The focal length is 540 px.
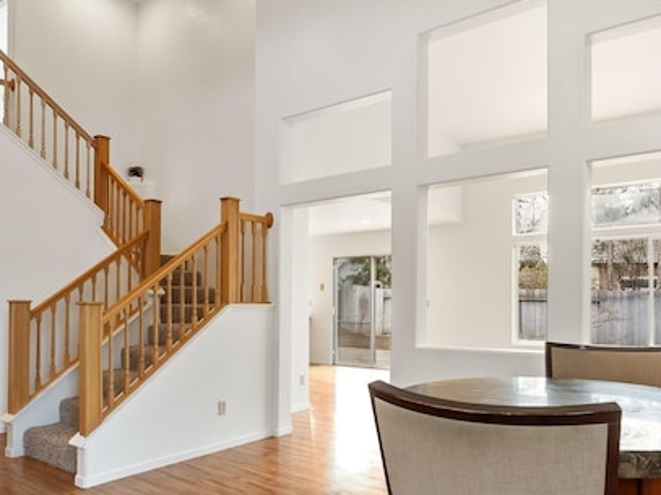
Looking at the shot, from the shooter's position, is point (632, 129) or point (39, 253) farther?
point (39, 253)

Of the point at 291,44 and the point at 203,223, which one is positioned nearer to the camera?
the point at 291,44

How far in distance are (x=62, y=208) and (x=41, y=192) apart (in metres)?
0.24

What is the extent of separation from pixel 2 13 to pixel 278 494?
24.4ft

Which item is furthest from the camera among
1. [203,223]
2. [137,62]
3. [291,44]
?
[137,62]

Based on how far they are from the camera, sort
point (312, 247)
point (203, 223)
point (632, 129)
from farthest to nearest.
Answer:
point (312, 247), point (203, 223), point (632, 129)

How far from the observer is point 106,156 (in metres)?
6.39

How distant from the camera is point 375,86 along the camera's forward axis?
444 centimetres

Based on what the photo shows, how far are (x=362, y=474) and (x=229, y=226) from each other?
93.3 inches

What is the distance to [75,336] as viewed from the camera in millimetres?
5553

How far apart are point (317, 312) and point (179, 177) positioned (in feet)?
16.1

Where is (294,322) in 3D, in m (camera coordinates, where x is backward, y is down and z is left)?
(-6.50, 0.92, 0.42)

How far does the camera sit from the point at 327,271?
11.0m

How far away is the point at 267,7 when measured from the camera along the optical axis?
5486 millimetres

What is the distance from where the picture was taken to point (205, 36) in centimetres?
684

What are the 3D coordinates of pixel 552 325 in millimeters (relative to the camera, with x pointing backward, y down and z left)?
(-3316, 501, -1427)

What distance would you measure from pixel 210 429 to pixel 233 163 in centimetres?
305

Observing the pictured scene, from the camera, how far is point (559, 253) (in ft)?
11.0

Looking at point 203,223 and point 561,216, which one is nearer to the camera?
point 561,216

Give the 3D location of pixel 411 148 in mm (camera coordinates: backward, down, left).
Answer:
(-4142, -737, -627)

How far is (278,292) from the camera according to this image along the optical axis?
5014 mm

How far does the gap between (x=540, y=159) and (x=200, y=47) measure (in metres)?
4.83

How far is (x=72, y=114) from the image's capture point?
23.8 ft
